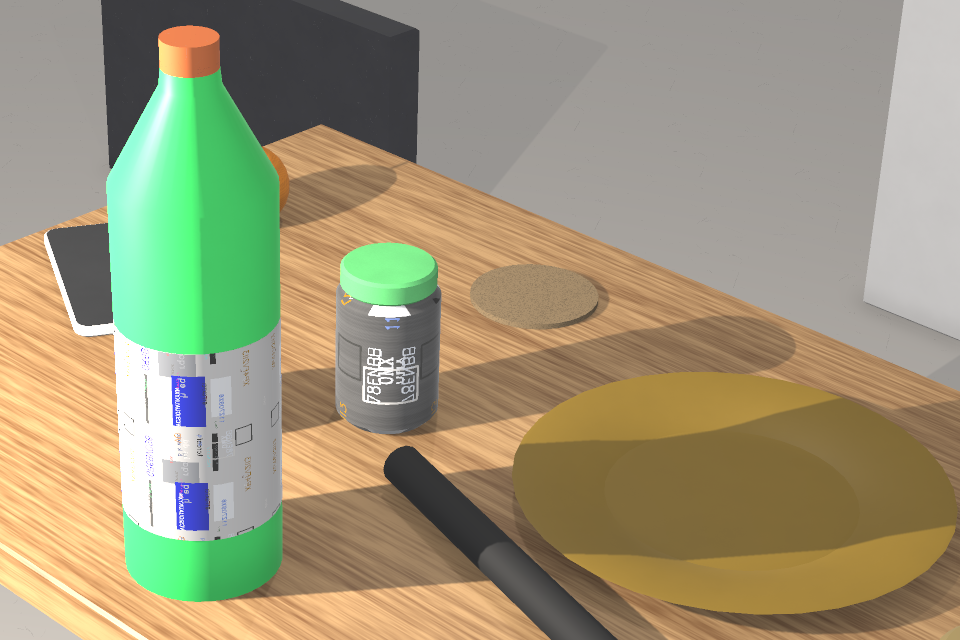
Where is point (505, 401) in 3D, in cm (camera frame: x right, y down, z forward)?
(1.6, 5.2, 138.6)

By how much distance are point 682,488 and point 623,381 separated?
11.2cm

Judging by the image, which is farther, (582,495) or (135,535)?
(582,495)

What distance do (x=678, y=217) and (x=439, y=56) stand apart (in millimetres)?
766

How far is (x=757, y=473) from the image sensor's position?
1.314 meters

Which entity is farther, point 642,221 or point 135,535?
point 642,221

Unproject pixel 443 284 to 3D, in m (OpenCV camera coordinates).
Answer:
(-0.026, -0.025, 1.524)

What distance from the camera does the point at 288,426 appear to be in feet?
4.429

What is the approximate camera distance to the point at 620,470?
131.1 centimetres

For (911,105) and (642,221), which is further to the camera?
(642,221)

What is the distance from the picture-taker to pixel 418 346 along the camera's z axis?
1.317 m

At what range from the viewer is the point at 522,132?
147.64 inches

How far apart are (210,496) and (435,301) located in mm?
226

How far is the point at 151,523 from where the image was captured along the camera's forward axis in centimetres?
116.9

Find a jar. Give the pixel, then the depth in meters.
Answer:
(387, 338), 1.307 meters

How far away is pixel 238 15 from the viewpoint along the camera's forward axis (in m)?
3.200

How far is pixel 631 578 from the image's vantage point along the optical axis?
3.927 feet

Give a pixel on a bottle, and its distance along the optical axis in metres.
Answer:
[197, 335], 1.107 metres

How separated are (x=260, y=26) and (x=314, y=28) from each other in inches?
4.60
